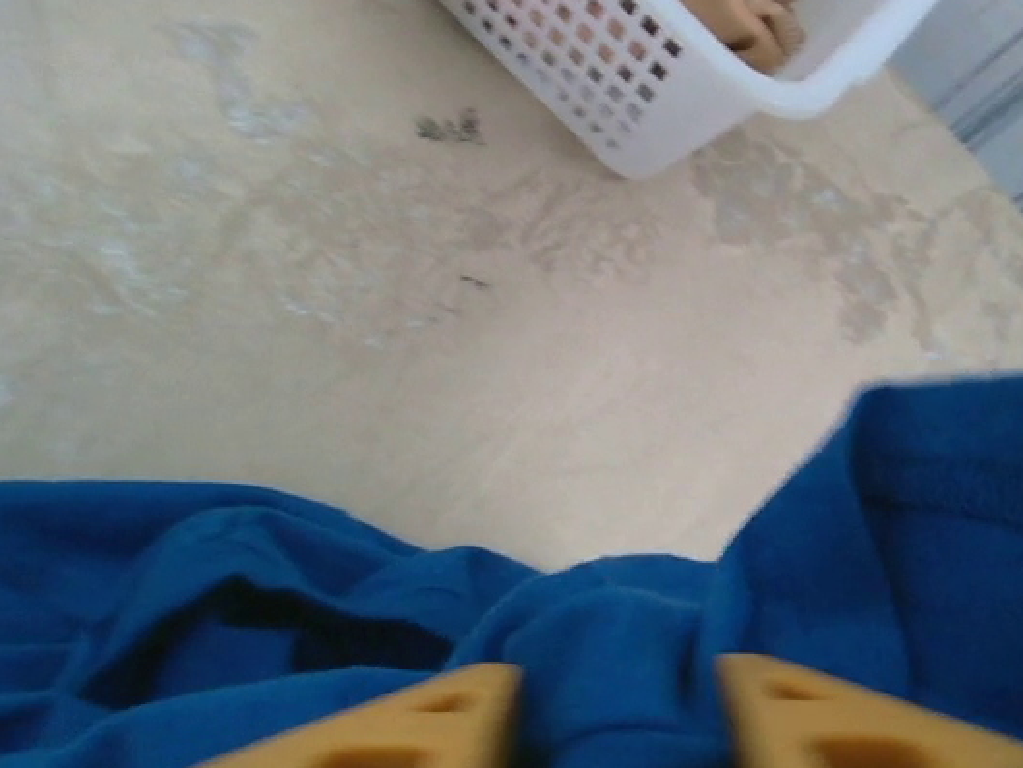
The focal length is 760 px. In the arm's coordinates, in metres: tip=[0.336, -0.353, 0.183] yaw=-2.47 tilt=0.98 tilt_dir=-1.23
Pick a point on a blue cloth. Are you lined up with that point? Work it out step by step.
Blue cloth: pixel (1004, 556)
Spot straight below the gripper: (613, 691)
Offset right in the image ≈ 0.033 m
Offset up in the image ≈ 0.013 m
Image right, in the arm's axes = (cos(yaw), sin(yaw)) = (cos(-2.47), sin(-2.47)) = (-0.783, -0.622)
Image up, in the arm's axes = (-sin(yaw), cos(yaw)) = (0.622, -0.783)
Move = offset right × image right + offset up × image up = 0.033 × (-0.783, -0.622) + 0.013 × (0.622, -0.783) = (-0.018, -0.031) m
Goal = tip + move = (0.336, -0.353) + (-0.018, -0.031) = (0.318, -0.384) m
Distance to move = √((-0.018)² + (-0.031)²) = 0.036 m
Lined up (within 0.02 m)? 0.036 ≥ 0.02, so no
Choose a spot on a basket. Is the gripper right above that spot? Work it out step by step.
Basket: pixel (586, 29)
Spot straight below the gripper: (613, 691)
Offset right in the image ≈ 0.030 m, ignoring height (the point only appears left of the landing spot because of the viewpoint)
Offset up in the image ≈ 0.242 m
Image right, in the arm's axes = (cos(yaw), sin(yaw)) = (cos(-2.47), sin(-2.47)) = (-0.783, -0.622)
Image up, in the arm's axes = (-sin(yaw), cos(yaw)) = (0.622, -0.783)
Move = offset right × image right + offset up × image up = 0.030 × (-0.783, -0.622) + 0.242 × (0.622, -0.783) = (0.127, -0.208) m
Goal = tip + move = (0.336, -0.353) + (0.127, -0.208) = (0.463, -0.561) m
Distance to move = √(0.127² + (-0.208)²) = 0.244 m
Lined up (within 0.02 m)? 0.244 ≥ 0.02, so no
